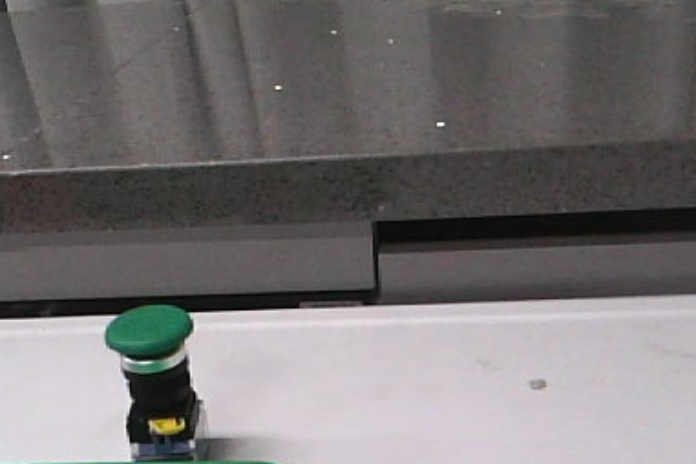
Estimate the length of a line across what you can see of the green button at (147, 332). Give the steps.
Actual size ≈ 3.6 cm
Endpoints: (106, 332), (190, 332)
Apparent size = 190 - 106 = 84 px
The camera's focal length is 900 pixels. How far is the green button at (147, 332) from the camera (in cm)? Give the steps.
Distance from the camera = focal length · actual size / apparent size = 900 · 3.6 / 84 = 38.6 cm
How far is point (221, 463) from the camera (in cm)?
38.3
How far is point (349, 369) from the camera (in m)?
0.493
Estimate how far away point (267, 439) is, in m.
0.444
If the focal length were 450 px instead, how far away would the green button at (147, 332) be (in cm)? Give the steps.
Distance from the camera = focal length · actual size / apparent size = 450 · 3.6 / 84 = 19.3 cm
